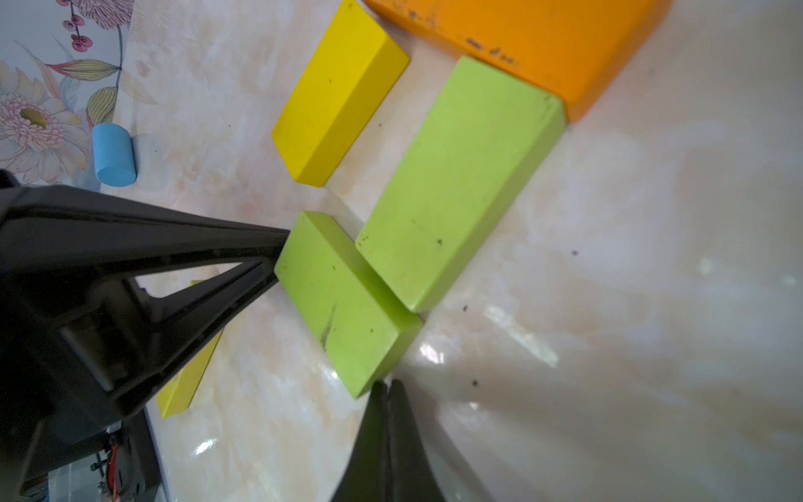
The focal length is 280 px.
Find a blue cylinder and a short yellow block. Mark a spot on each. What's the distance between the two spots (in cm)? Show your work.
Blue cylinder: at (115, 171), depth ≈ 27.5 cm
Short yellow block: at (358, 63), depth ≈ 9.7 cm
Offset across the image ≈ 26.1 cm
Depth offset = 27.5 - 9.7 = 17.8 cm
Straight-line distance = √(offset across the image² + depth offset²) = √(26.1² + 17.8²) = 31.6 cm
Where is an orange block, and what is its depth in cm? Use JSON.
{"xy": [564, 44], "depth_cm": 6.2}
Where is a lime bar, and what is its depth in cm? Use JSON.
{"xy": [494, 124], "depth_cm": 7.0}
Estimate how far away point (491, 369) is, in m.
0.081
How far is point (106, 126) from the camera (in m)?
0.287
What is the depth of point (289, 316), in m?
0.136
